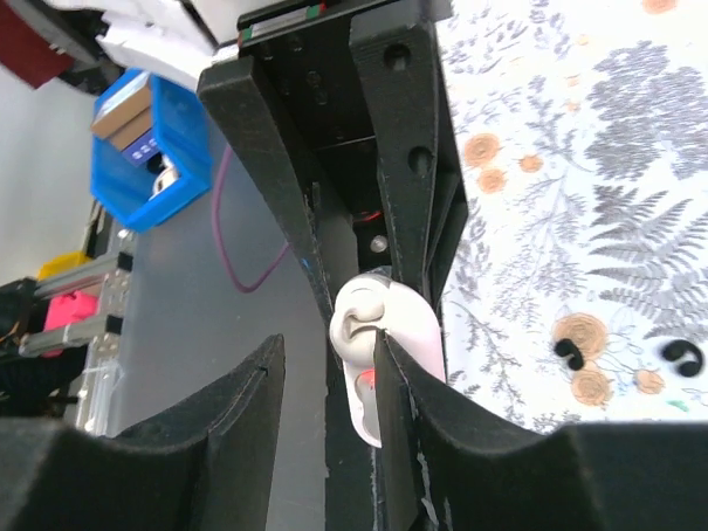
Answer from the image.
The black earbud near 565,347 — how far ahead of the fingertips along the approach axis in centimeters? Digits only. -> 11.6
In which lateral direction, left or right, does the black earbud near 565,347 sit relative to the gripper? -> right
